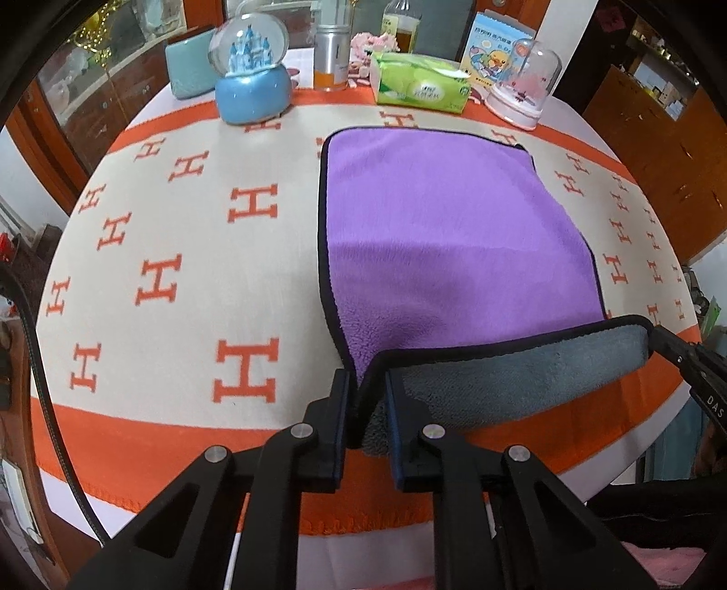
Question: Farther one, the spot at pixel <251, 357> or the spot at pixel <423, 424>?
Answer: spot at pixel <251, 357>

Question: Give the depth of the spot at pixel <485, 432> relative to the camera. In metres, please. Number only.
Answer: 0.174

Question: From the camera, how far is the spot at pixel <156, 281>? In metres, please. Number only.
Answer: 0.192

